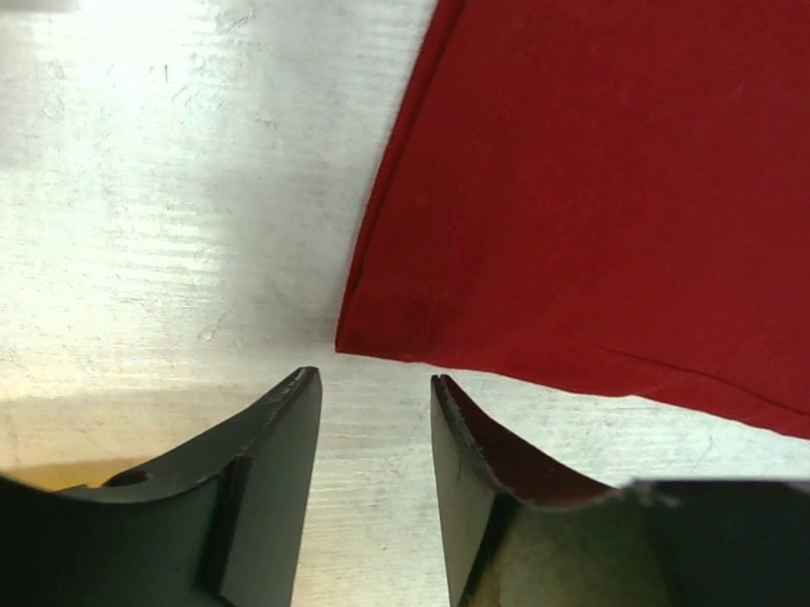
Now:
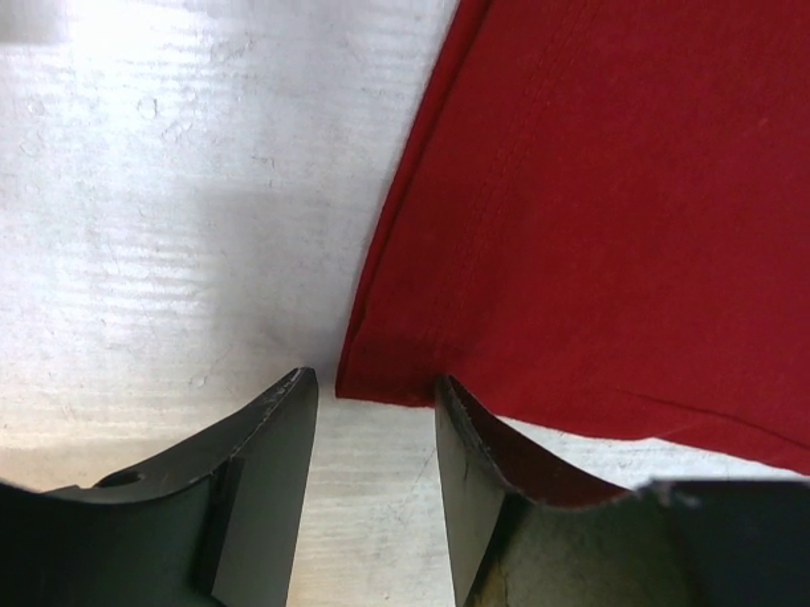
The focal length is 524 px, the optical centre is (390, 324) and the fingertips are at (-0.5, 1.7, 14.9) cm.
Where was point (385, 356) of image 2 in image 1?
[381, 313]
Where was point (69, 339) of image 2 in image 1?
[87, 293]
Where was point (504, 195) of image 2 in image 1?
[492, 158]
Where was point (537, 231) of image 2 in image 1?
[524, 193]
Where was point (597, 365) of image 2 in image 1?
[582, 323]
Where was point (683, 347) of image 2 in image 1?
[664, 307]
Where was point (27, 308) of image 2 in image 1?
[48, 262]
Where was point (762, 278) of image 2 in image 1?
[741, 241]
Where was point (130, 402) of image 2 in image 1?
[143, 354]
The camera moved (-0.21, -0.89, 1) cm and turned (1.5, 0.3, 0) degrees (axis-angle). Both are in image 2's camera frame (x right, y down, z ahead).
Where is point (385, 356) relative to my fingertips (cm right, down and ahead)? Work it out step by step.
Same point in image 1: (381, 313)
Lens distortion: small
With the camera's turn undone = (381, 313) rotated by (-1.5, -0.3, 0) degrees = (378, 327)
Parallax in y = 327 - 356 = -29 px
Pixels from centre = 327 - 324 = 3 px
Depth = (focal length * move down - pixels from centre * move ahead) / parallax = (524 * (-0.89) - 3 * 1) / (-29) = (-466.36 - 3) / (-29) = -469.36 / (-29) = 16.2 cm
Right of the camera = (x - centre x) * depth / focal length = (385 - 390) * 16.2 / 524 = -0.2 cm
Down from the camera = (y - centre y) * depth / focal length = (356 - 324) * 16.2 / 524 = 1.0 cm
From the fingertips = (right, down, depth) - fingertips = (-0.2, 1.0, 16.2) - (-0.5, 1.7, 14.9) = (0.3, -0.7, 1.3) cm
Between the fingers? maybe
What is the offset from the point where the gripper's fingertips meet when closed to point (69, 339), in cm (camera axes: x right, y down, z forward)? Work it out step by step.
Same point in image 1: (87, 293)
Lens distortion: small
With the camera's turn undone = (87, 293) rotated by (-1.5, -0.3, 0) degrees = (84, 307)
Parallax in y = 307 - 339 = -32 px
Pixels from centre = 307 - 324 = -17 px
Depth = (focal length * move down - pixels from centre * move ahead) / parallax = (524 * (-0.89) - (-17) * 1) / (-32) = (-466.36 - (-17)) / (-32) = -449.36 / (-32) = 14.0 cm
Right of the camera = (x - centre x) * depth / focal length = (69 - 390) * 14.0 / 524 = -8.6 cm
Down from the camera = (y - centre y) * depth / focal length = (339 - 324) * 14.0 / 524 = 0.4 cm
From the fingertips = (right, down, depth) - fingertips = (-8.6, 0.4, 14.0) - (-0.5, 1.7, 14.9) = (-8.1, -1.3, -0.9) cm
Between the fingers? no
